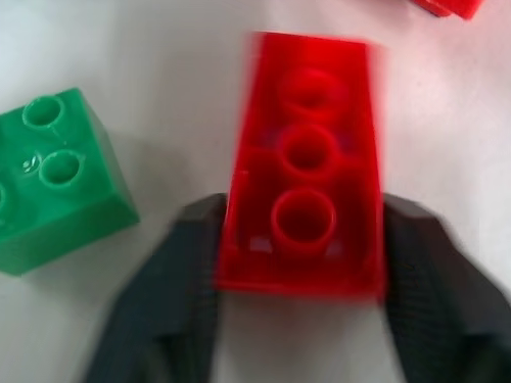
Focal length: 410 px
Should a planner that only sees the left half of the picture be able to grasp the green block at (41, 188)?
yes
Once the picture is given a quarter turn to the left, is the red block at (302, 235) positioned lower or higher than the green block at (41, 188)?
higher
